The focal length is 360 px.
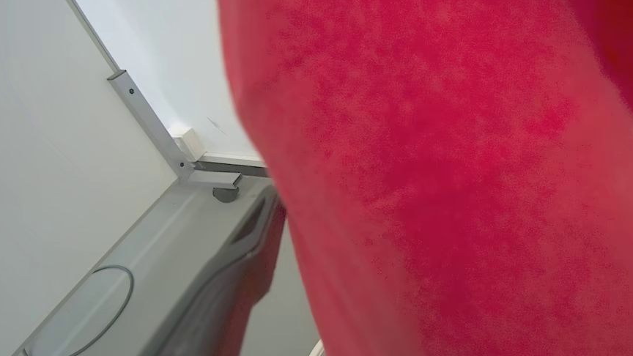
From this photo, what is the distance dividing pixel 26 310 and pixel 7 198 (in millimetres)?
225

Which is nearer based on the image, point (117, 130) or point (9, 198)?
point (9, 198)

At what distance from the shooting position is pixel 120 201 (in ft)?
3.017

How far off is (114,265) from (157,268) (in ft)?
0.401

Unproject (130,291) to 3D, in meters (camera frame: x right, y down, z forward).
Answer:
(-0.424, 0.262, 0.890)

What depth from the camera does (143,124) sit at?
941 mm

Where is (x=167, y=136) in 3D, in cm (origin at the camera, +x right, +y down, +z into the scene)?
(-37.2, -10.4, 97.9)

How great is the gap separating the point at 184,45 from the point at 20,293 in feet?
1.974

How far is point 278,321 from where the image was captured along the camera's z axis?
681 millimetres

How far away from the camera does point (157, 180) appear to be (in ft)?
3.251

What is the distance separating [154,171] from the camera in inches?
38.69

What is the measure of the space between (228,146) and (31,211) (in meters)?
0.437

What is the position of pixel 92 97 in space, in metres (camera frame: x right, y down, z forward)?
(-0.483, -0.175, 0.858)

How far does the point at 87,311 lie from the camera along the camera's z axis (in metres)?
0.884

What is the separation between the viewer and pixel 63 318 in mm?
888

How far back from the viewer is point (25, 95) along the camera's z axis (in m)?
0.757

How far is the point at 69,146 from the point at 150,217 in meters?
0.266

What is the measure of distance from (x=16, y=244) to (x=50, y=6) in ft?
1.545

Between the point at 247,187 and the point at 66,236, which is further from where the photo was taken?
the point at 247,187

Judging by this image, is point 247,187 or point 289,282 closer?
point 289,282

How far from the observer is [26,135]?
76.4 cm
